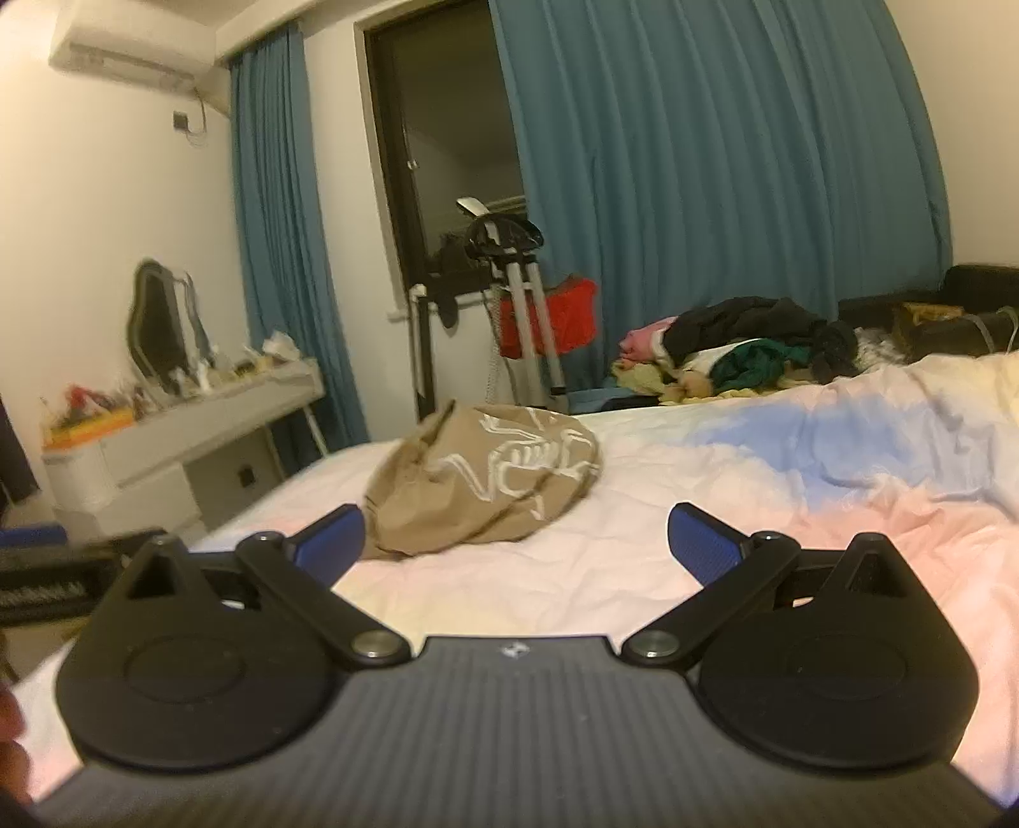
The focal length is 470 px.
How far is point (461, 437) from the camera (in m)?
0.471
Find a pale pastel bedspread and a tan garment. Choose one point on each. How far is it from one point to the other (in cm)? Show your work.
Pale pastel bedspread: pixel (911, 455), depth ≈ 36.2 cm
Tan garment: pixel (486, 472), depth ≈ 46.0 cm
Offset across the image ≈ 43.9 cm
Depth offset = 46.0 − 36.2 = 9.8 cm
Distance = √(offset across the image² + depth offset²) = √(43.9² + 9.8²) = 45.0 cm
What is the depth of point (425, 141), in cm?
195.4
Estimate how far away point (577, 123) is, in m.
1.494
